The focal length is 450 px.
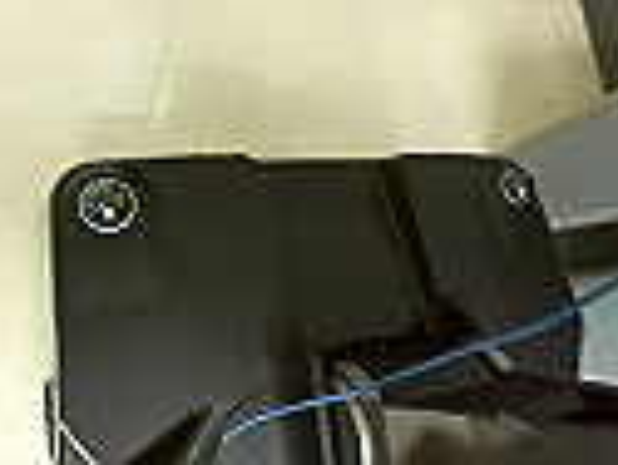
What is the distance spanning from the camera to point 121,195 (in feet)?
1.42

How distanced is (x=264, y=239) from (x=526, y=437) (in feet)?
0.99

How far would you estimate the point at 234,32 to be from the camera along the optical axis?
864 millimetres

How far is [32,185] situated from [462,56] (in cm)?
96.4

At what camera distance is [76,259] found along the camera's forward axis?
41.2 cm

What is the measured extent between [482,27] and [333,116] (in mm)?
524

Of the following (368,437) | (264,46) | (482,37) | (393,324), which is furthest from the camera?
(482,37)

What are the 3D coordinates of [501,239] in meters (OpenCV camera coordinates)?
(0.257, 0.010, 0.616)

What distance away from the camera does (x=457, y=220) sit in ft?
1.95

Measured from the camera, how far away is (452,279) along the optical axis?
0.56 metres

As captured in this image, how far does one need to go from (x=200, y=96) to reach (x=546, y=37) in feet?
3.21

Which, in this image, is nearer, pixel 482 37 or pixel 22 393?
pixel 22 393

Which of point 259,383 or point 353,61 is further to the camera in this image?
point 353,61

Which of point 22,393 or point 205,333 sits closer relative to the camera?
point 205,333

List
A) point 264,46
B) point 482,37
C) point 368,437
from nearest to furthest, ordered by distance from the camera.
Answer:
point 368,437 < point 264,46 < point 482,37

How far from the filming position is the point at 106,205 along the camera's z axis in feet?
1.40

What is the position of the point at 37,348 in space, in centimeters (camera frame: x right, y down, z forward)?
(-38.8, 16.6, 62.1)

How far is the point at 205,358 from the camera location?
42.6 cm

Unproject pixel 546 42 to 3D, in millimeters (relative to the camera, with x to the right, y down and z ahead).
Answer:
(633, -510, 1234)

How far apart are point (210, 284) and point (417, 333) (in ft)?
0.85

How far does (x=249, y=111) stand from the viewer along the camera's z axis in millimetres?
842

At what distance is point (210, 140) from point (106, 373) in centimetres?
49.3

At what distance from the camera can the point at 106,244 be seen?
42.5cm
